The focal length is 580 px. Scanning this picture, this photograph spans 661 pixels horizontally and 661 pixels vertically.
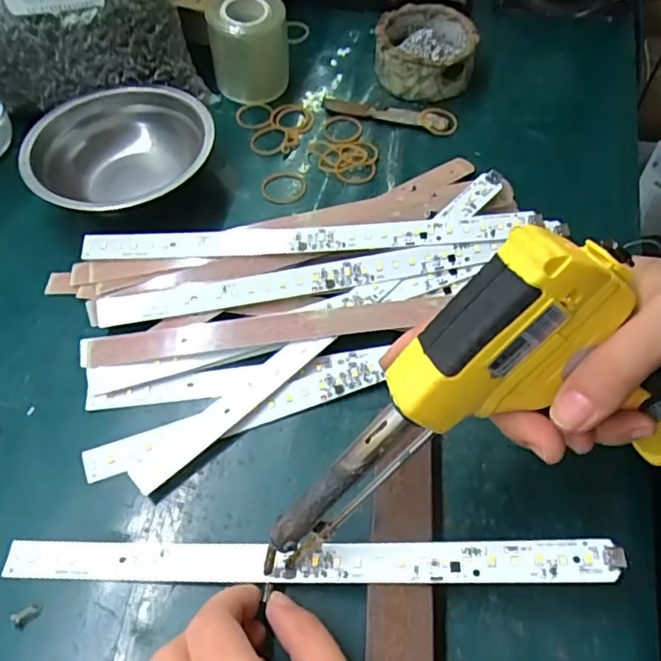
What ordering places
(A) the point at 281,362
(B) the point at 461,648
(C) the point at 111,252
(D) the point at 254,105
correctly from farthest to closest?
(D) the point at 254,105 → (C) the point at 111,252 → (A) the point at 281,362 → (B) the point at 461,648

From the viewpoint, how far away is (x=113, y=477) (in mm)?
310

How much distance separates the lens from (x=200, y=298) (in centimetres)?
36.1

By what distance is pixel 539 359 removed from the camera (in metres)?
0.21

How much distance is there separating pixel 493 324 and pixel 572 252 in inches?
1.36

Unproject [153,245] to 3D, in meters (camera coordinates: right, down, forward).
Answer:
(-0.114, -0.055, 0.378)

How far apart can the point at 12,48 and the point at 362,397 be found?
0.38m

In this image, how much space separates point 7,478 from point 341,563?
0.19 metres

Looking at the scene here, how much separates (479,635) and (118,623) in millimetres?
167

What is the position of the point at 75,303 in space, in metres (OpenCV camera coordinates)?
(-0.163, -0.017, 0.377)

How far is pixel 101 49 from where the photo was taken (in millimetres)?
437

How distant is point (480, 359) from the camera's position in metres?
0.20

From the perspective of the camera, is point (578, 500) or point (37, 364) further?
point (37, 364)

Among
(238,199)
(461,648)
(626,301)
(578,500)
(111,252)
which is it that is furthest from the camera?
(238,199)

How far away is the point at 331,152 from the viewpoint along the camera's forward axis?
1.487 ft

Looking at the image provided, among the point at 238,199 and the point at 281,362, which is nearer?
the point at 281,362

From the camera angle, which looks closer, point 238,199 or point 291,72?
point 238,199

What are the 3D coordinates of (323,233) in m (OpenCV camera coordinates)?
(-0.004, -0.061, 0.367)

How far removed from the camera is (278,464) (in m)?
0.31

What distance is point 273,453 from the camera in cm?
31.6

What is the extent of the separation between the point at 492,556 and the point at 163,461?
173 millimetres

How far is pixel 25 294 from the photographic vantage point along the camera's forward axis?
389 mm

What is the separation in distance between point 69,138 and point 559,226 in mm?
343
